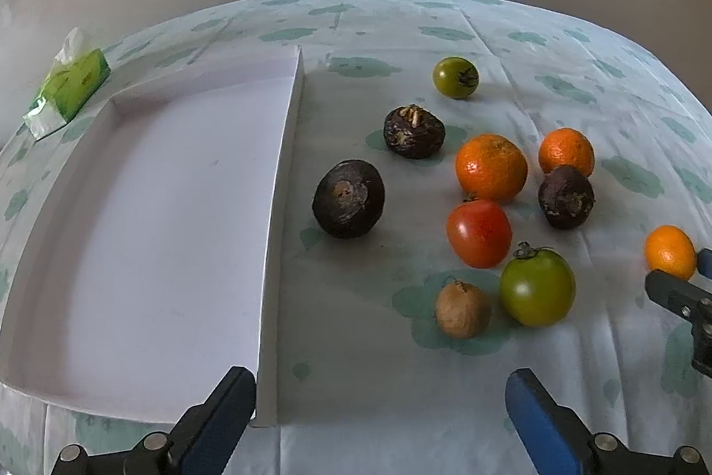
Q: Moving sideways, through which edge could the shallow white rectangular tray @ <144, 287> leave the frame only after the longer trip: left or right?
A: right
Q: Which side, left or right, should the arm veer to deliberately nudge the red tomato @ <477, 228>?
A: right
